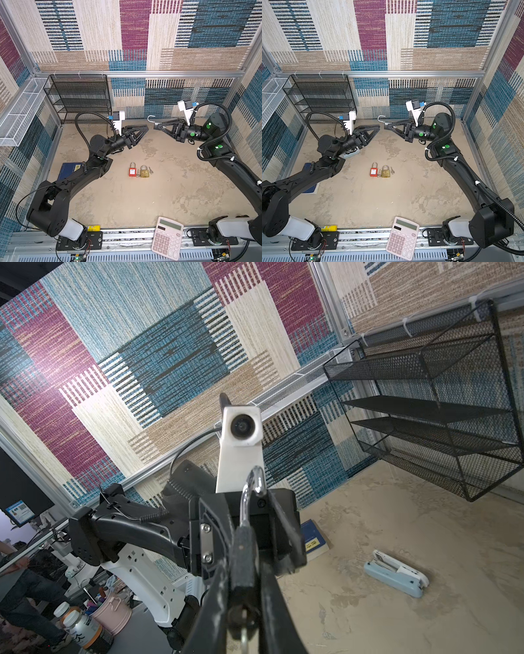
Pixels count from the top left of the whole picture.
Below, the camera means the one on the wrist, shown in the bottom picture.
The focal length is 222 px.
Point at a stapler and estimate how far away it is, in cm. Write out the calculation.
Location: (395, 572)
Edges: (390, 585), (402, 562)
Size in pixels = √((402 - 390)² + (585 - 562)²) = 26 px
Real size ≈ 5.0 cm
Depth = focal length × real size / size in pixels = 222 × 5.0 / 26 = 42.7 cm
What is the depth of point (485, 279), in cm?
35.1
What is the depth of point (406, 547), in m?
0.490
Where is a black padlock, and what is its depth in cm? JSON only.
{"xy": [244, 554], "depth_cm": 9.2}
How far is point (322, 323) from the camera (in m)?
0.701
